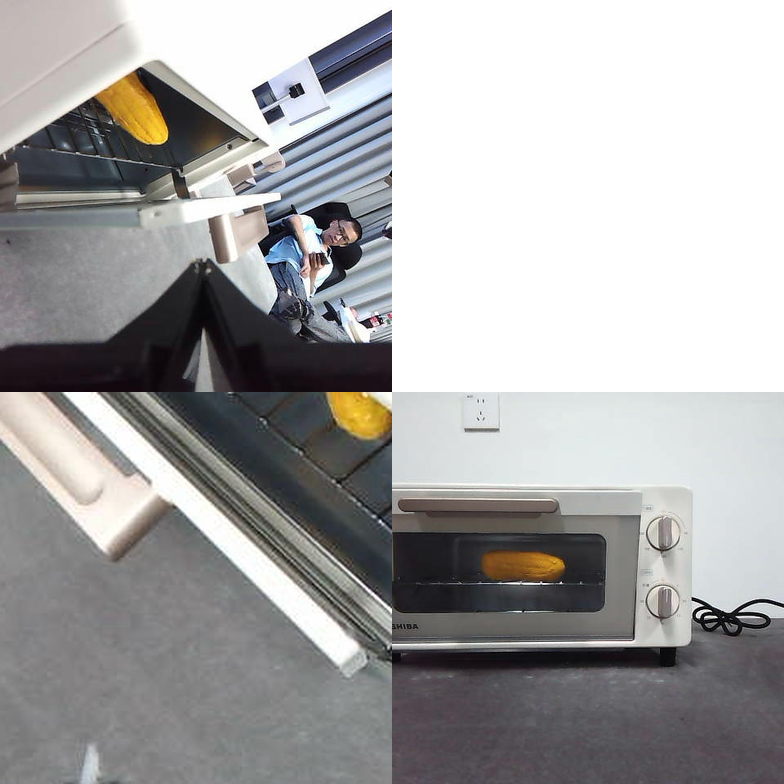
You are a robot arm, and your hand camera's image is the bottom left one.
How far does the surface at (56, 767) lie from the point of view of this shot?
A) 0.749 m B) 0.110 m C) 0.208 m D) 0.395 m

D

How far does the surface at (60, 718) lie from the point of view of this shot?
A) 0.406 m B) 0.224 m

A

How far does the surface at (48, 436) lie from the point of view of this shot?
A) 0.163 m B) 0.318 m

B

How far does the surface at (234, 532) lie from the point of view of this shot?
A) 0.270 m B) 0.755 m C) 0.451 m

A

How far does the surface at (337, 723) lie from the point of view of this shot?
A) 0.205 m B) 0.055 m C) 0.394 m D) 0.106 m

C

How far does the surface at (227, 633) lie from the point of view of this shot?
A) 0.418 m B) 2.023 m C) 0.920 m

A

